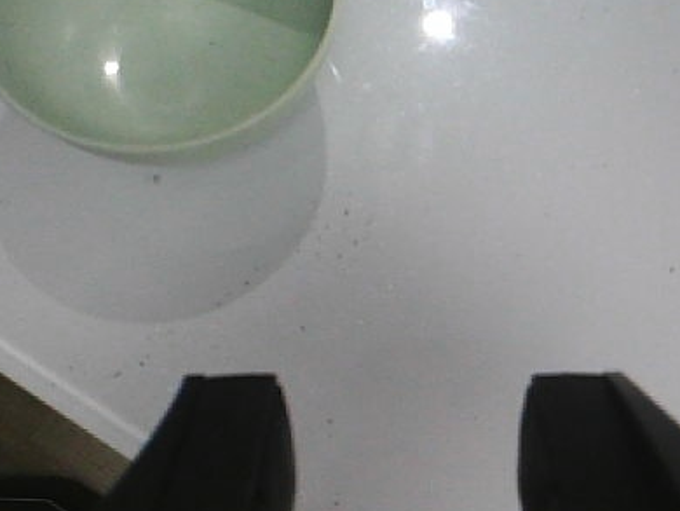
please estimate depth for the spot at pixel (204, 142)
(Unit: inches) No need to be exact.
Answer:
Approximately 11 inches
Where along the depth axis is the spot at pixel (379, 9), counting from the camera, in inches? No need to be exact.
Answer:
Approximately 15 inches
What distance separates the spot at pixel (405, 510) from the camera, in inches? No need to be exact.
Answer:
Approximately 12 inches
